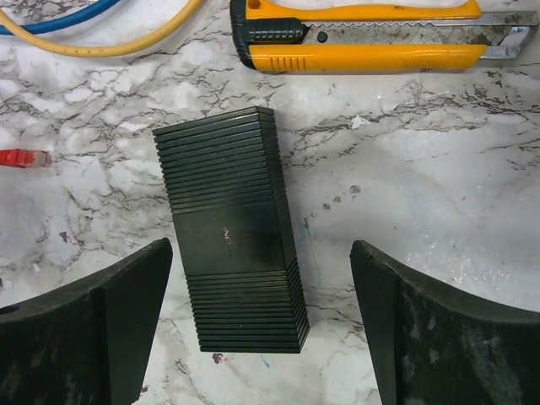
The sideways correction needed to align the end effector with the yellow-and-black tool handle is 0.4 centimetres right.
Measured sideways from the fingers, the position of the yellow utility knife is 5.3 centimetres right.
The yellow-and-black tool handle is at a depth of 16.9 centimetres.
The gripper's remaining advance to be level with the yellow utility knife is 8.5 centimetres.
The approach depth from the fingertips to the red plug is about 10.3 centimetres.
